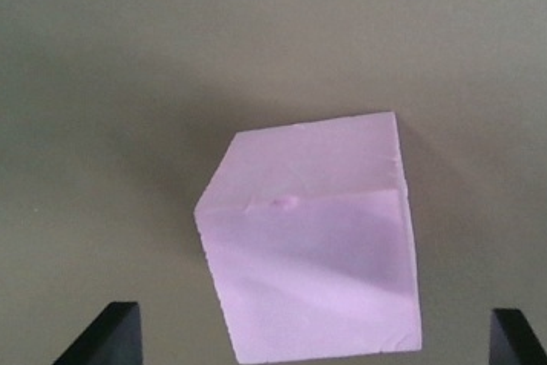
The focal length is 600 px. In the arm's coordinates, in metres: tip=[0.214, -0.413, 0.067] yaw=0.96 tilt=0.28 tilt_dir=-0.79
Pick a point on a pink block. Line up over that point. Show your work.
Pink block: at (311, 236)
Going straight down, the gripper lands at: (322, 302)
Offset right in the picture ~ -0.002 m
Offset up in the picture ~ 0.023 m
Picture right, in the arm's axes = (cos(yaw), sin(yaw)) = (cos(0.96), sin(0.96)) = (0.574, 0.819)
Picture up, in the arm's axes = (-sin(yaw), cos(yaw)) = (-0.819, 0.574)
Move = offset right * picture right + offset up * picture up = -0.002 * (0.574, 0.819) + 0.023 * (-0.819, 0.574) = (-0.020, 0.012) m
Target = tip + move = (0.214, -0.413) + (-0.020, 0.012) = (0.194, -0.401) m
Length of the move = sqrt((-0.020)**2 + 0.012**2) = 0.023 m
Lined up to begin with (within 0.02 m)? 0.023 >= 0.02, so no
